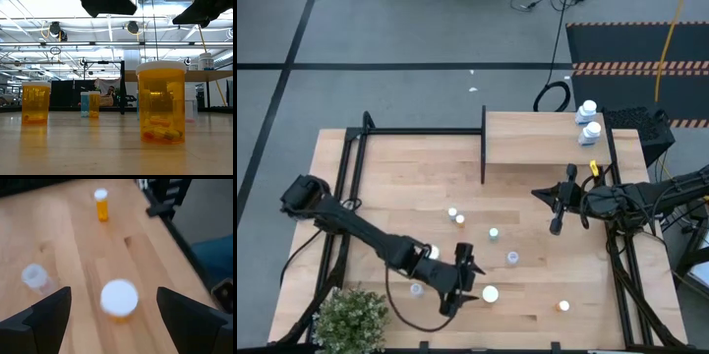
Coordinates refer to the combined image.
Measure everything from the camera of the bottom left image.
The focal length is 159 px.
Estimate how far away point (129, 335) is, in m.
0.223
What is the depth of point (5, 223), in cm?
37.4
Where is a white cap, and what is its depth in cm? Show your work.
Location: (119, 301)
Edges: (109, 314), (129, 281)
Size in pixels = √((129 − 109)² + (314 − 281)²) = 39 px
True size ≈ 4.6 cm
Distance from the camera = focal length × true size ÷ size in pixels = 159 × 4.6 ÷ 39 = 18.8 cm
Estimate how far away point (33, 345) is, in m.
0.060
